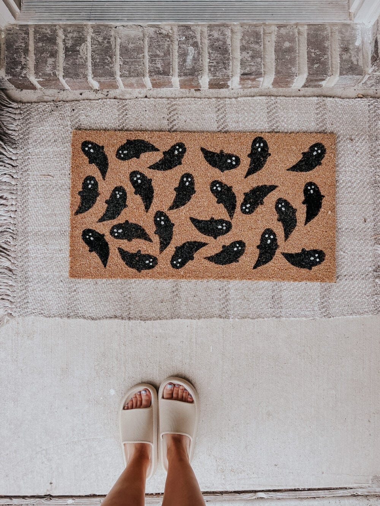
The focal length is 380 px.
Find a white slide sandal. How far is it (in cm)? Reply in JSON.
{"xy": [140, 424], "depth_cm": 105.6}
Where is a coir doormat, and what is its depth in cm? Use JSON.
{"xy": [203, 205], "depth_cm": 105.5}
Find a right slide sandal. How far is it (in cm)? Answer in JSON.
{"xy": [177, 418], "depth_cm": 105.9}
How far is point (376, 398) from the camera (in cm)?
108.4
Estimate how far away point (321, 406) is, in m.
1.080
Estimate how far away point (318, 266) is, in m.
1.066
